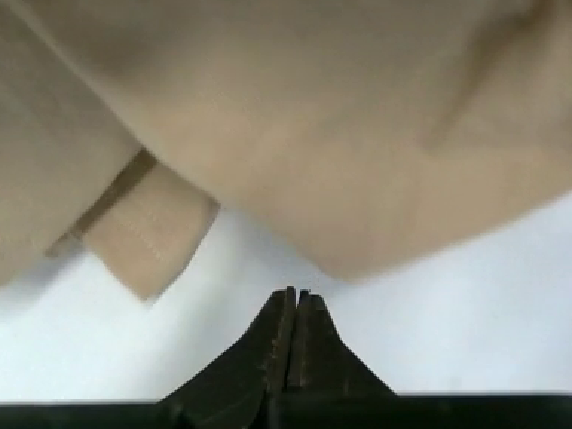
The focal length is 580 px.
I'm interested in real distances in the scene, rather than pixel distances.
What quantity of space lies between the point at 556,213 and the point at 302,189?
9.2 cm

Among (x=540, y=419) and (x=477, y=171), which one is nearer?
(x=540, y=419)

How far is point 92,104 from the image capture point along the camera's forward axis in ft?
0.579

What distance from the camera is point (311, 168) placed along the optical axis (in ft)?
0.570

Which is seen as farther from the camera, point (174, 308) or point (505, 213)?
point (174, 308)

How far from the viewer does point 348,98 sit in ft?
0.566

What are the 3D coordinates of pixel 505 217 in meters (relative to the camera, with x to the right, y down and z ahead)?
(0.072, 0.001, 0.187)

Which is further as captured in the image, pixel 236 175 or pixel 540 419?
pixel 236 175

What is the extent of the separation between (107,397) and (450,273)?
0.136 meters

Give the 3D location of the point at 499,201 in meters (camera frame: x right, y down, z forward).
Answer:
(0.070, -0.004, 0.185)

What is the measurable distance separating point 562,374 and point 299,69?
14.4 centimetres

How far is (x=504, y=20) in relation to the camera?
0.172 meters

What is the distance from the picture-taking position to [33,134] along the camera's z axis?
177mm

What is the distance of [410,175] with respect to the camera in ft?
0.601

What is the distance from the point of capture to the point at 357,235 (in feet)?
0.604

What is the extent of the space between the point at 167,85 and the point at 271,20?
0.034 metres

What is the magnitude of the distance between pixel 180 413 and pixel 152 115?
132 millimetres

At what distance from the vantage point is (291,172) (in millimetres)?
172

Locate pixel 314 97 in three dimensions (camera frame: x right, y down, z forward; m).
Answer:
(0.008, -0.034, 0.170)

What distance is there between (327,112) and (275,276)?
66 millimetres

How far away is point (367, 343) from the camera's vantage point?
209 millimetres

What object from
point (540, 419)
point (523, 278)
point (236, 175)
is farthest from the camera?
point (523, 278)

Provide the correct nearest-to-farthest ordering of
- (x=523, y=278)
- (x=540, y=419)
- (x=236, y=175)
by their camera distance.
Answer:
(x=540, y=419)
(x=236, y=175)
(x=523, y=278)
